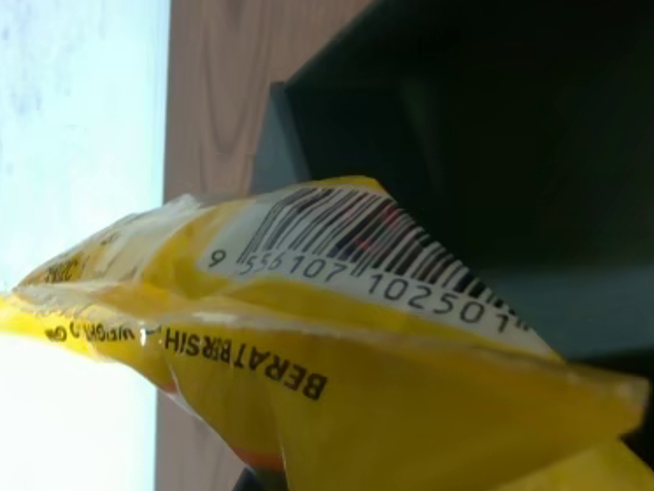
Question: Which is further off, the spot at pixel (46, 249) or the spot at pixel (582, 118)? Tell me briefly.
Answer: The spot at pixel (46, 249), it's more distant.

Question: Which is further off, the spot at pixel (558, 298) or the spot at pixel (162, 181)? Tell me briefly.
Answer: The spot at pixel (162, 181), it's more distant.

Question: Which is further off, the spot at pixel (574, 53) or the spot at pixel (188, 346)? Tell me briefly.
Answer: The spot at pixel (574, 53), it's more distant.

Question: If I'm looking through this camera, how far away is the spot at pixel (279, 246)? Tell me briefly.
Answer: Close to 9.7 cm.

